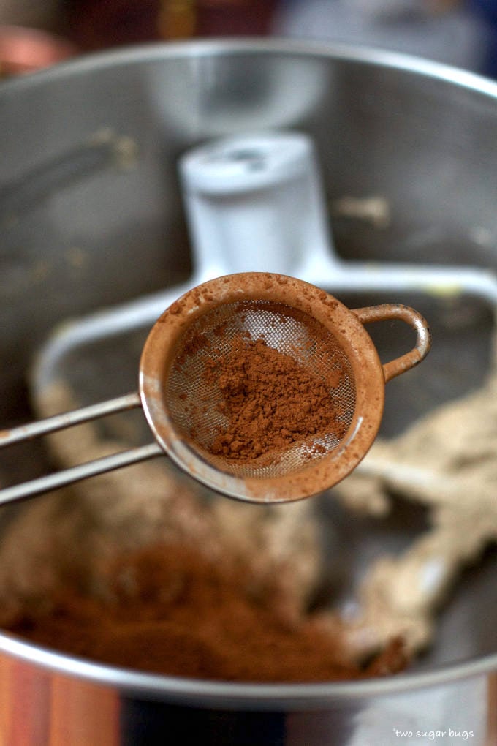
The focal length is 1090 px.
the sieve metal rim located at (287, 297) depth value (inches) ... 12.3
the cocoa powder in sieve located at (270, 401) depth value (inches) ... 12.6
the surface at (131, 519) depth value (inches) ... 18.5
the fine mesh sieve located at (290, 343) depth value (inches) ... 12.7
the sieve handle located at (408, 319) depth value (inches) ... 12.0
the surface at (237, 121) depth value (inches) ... 17.9
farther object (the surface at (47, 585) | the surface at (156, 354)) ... surface at (47, 585)
